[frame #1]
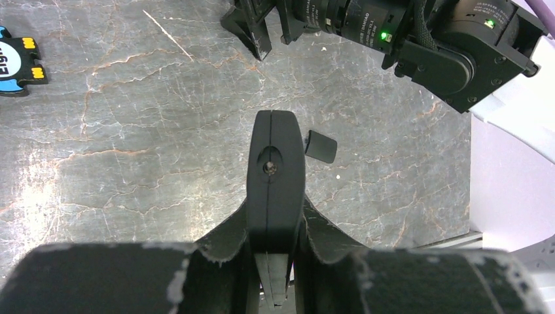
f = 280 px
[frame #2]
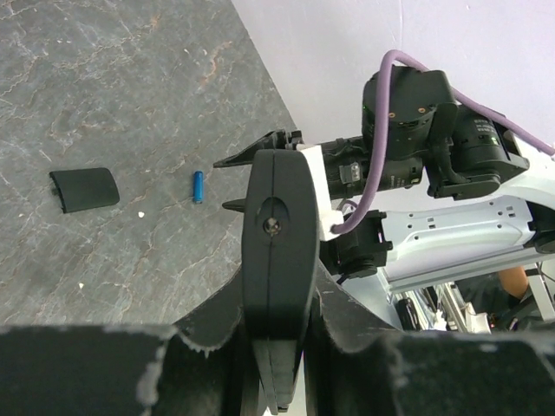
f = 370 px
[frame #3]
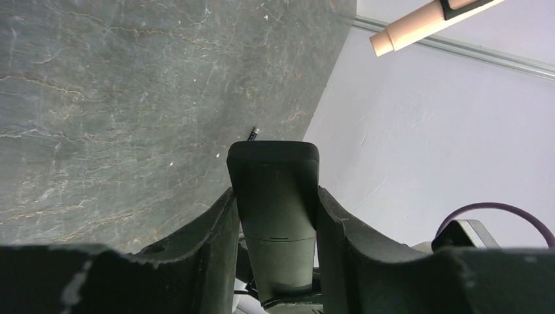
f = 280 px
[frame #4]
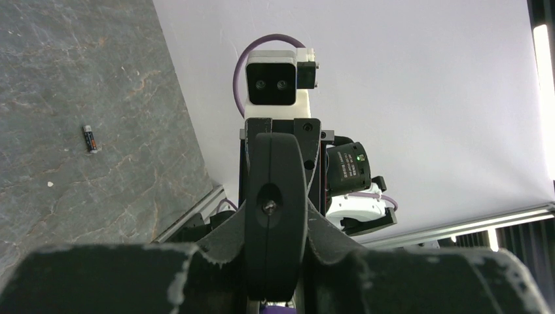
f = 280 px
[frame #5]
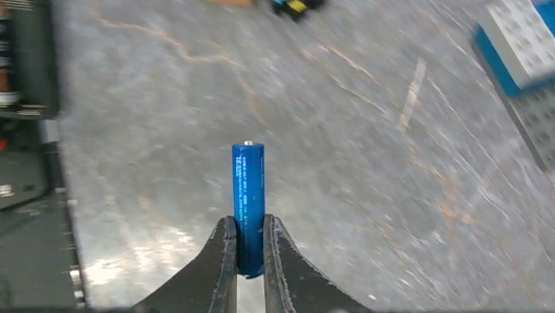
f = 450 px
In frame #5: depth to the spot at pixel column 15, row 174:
39.3 cm
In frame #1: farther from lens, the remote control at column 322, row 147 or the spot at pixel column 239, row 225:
The remote control at column 322, row 147
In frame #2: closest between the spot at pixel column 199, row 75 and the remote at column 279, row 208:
The remote at column 279, row 208
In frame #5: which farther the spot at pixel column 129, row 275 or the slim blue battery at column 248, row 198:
The spot at pixel column 129, row 275
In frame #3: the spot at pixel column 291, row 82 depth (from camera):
57.5 cm
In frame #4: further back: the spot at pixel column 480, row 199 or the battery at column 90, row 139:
The spot at pixel column 480, row 199
